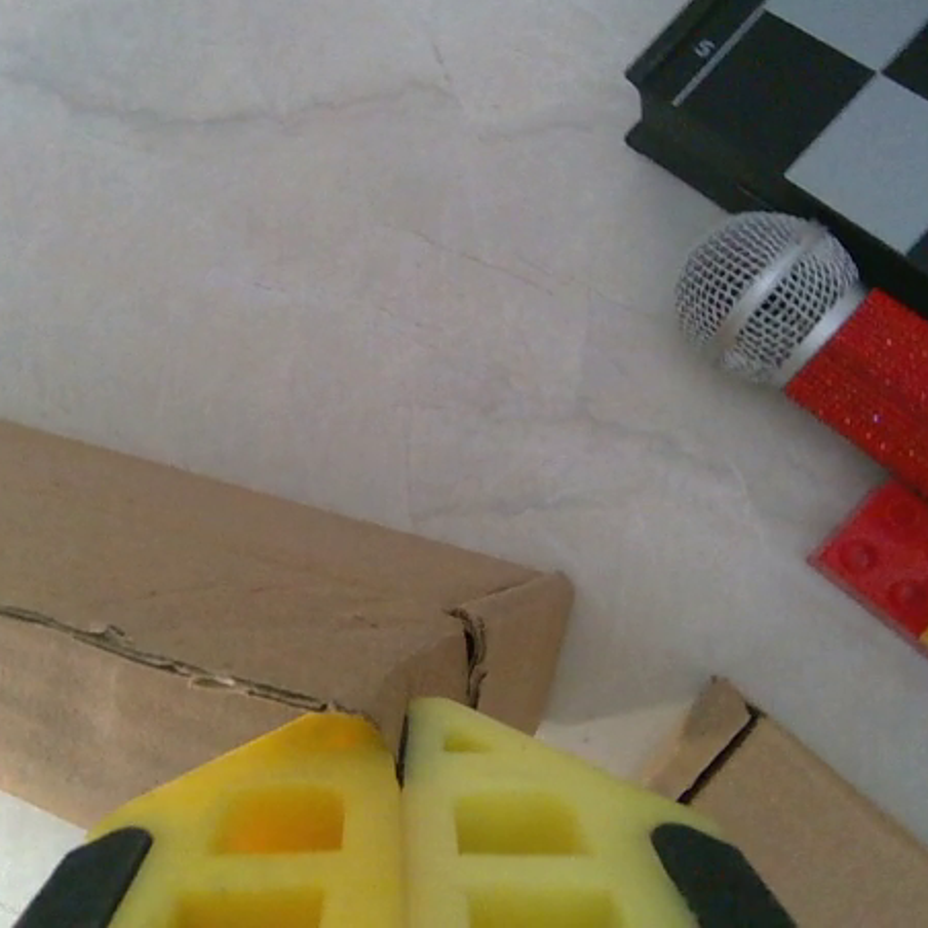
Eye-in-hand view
Question: What side-to-side motion aligns the claw with the microphone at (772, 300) in meters? Leave out the unit. Positive means right.
Answer: 0.105

Question: What side-to-side motion aligns the claw with the box at (840, 865) in meters? Leave out the unit. Positive means right.
Answer: 0.107

Question: What side-to-side motion aligns the claw with the chessboard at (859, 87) in meters? Leave out the unit. Count right as positive.
Answer: 0.136

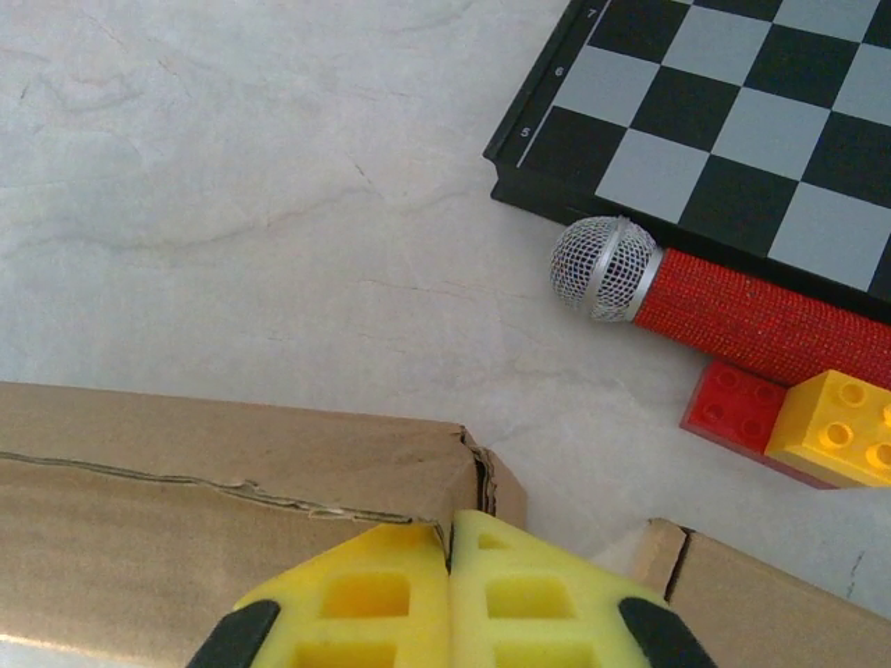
Question: What side-to-side motion aligns the claw with the box at (753, 615) in meters? Leave out the unit. Use signs: + is right.
Answer: 0.108

Question: What side-to-side motion aligns the claw with the yellow brick at (830, 434) in meters? Leave out the unit. Positive means right.
Answer: 0.139

Question: What side-to-side motion aligns the claw with the microphone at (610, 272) in meters? Leave out the unit. Count right as positive.
Answer: 0.072

